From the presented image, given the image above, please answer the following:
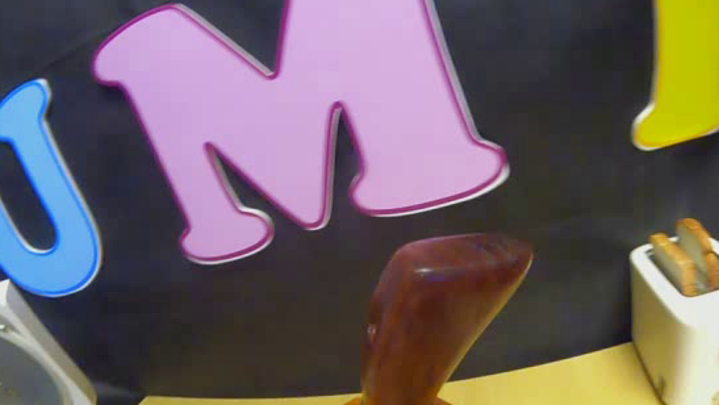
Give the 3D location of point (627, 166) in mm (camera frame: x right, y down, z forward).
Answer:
(294, -49, 394)

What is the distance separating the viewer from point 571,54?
339 mm

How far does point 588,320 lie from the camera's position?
49.6cm

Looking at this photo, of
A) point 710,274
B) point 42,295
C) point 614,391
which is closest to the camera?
point 710,274

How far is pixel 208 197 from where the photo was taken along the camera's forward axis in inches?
16.72

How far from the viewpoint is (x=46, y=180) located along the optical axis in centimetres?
43.2

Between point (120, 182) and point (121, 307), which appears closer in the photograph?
point (120, 182)

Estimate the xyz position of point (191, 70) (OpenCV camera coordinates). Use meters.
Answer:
(-0.164, -0.145, 0.366)

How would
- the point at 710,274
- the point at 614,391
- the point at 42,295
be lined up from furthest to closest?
1. the point at 42,295
2. the point at 614,391
3. the point at 710,274

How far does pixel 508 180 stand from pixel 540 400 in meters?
0.341

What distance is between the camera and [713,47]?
31.0 centimetres

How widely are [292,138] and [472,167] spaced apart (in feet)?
0.568

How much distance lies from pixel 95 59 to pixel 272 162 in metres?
0.250

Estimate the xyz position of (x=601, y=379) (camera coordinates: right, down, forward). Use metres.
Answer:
(0.323, 0.268, 0.449)

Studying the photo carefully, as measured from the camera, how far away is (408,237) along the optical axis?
44.3 centimetres

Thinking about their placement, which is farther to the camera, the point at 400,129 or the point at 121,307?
the point at 121,307

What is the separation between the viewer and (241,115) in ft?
1.249

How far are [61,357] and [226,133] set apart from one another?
1.225 feet

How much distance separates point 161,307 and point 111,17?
1.398 feet

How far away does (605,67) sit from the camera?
1.121 ft

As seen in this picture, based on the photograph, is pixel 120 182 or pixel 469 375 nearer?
pixel 120 182

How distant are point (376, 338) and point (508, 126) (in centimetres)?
33.5

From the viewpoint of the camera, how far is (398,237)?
443mm
